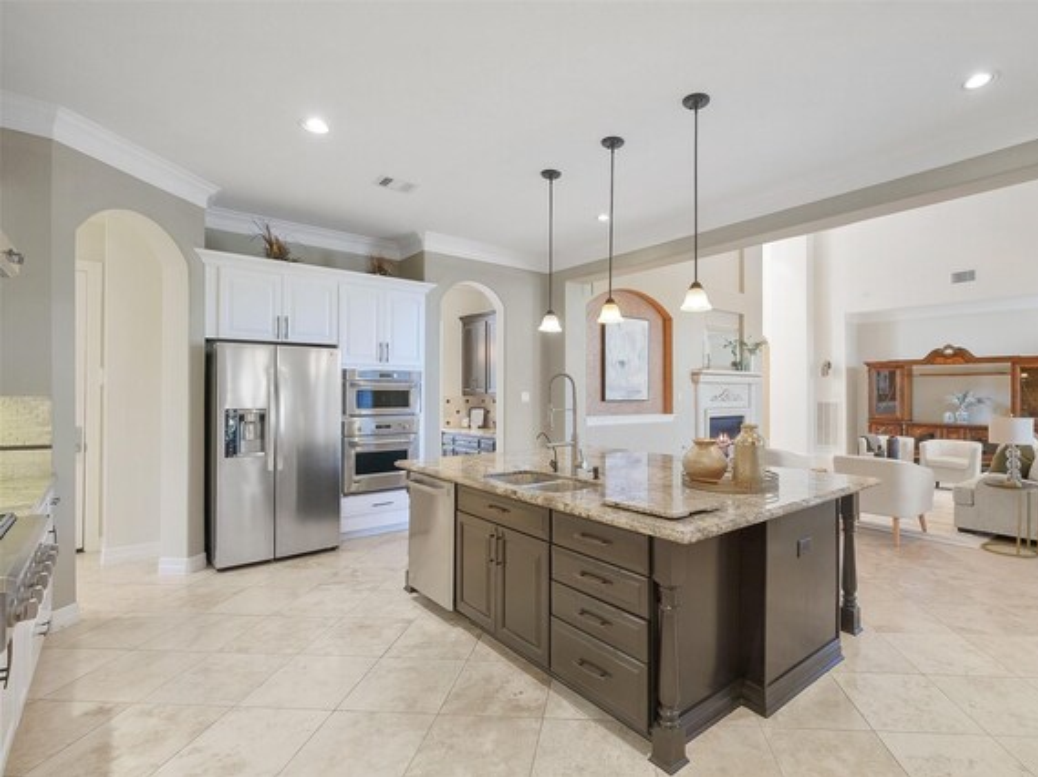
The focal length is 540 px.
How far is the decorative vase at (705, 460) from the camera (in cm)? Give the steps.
Endpoints: (682, 460), (728, 461)
Real size ≈ 20.9 cm
Apparent size = √((728 − 682)² + (461 − 460)²) = 46 px
Distance from the camera = focal length × real size / apparent size = 540 × 20.9 / 46 = 245.3 cm
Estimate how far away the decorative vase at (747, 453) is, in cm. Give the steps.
Endpoints: (747, 423), (747, 489)
Real size ≈ 28.4 cm
Apparent size = 489 − 423 = 66 px
Distance from the camera = focal length × real size / apparent size = 540 × 28.4 / 66 = 232.4 cm
